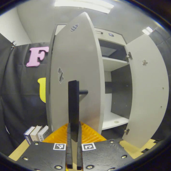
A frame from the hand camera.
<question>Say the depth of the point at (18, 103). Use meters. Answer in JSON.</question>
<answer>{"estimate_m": 0.493}</answer>
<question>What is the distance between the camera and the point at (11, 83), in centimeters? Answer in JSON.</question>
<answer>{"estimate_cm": 48.6}</answer>
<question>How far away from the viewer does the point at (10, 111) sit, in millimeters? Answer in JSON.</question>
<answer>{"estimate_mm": 445}</answer>
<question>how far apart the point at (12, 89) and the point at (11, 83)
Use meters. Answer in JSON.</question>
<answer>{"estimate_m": 0.078}</answer>
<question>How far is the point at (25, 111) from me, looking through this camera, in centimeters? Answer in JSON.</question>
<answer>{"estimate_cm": 51.8}</answer>
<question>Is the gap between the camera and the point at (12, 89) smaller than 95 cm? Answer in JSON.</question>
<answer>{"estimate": true}</answer>
